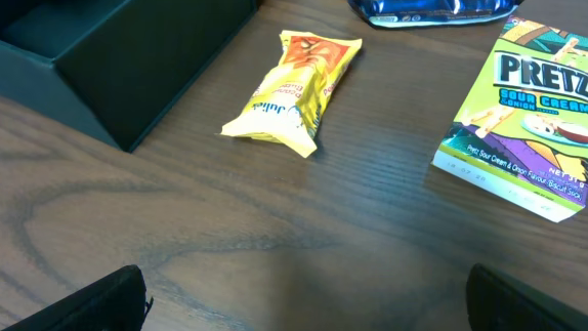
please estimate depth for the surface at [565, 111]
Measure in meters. 0.198 meters
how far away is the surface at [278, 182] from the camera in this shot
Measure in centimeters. 21.3 centimeters
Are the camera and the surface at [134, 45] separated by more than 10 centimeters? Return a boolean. true
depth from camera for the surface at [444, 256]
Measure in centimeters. 18.4 centimeters
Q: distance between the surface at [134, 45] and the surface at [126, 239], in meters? 0.115 meters
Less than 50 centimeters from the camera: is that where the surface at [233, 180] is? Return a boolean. true
